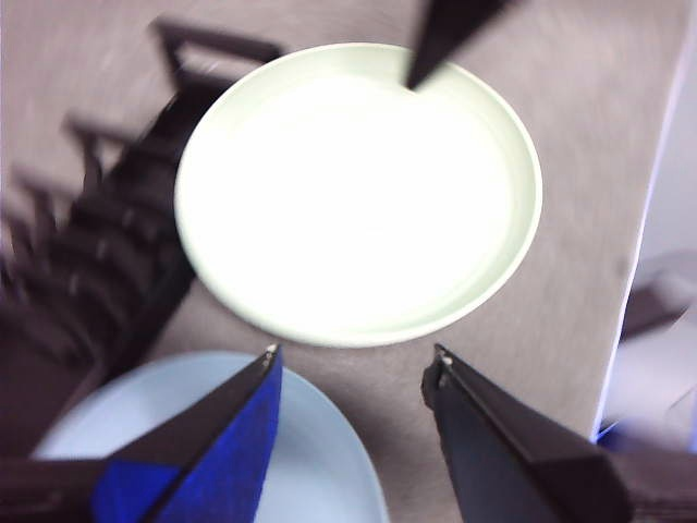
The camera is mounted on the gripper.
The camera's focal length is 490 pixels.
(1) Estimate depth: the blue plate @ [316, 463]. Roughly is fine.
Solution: 11in
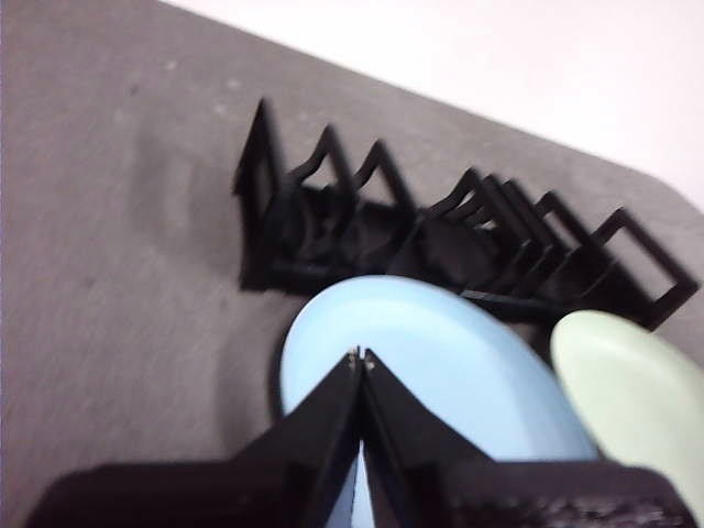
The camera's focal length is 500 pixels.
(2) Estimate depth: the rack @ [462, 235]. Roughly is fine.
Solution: 17in
